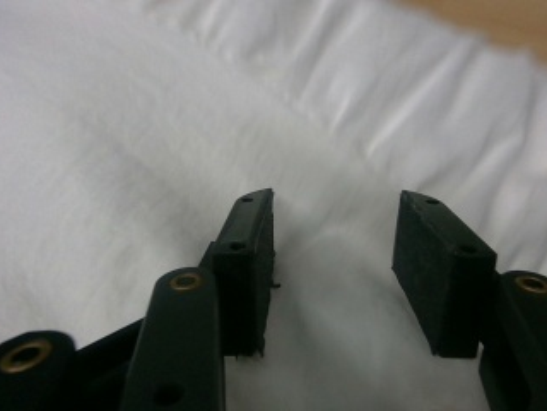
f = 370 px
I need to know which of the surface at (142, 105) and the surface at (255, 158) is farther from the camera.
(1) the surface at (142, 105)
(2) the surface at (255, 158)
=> (1) the surface at (142, 105)
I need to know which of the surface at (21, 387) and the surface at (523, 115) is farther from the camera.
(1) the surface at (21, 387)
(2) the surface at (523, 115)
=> (2) the surface at (523, 115)
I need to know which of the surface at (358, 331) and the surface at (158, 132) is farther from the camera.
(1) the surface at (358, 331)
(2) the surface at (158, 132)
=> (2) the surface at (158, 132)
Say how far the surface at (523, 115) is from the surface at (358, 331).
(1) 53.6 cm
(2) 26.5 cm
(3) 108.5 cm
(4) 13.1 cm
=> (4) 13.1 cm
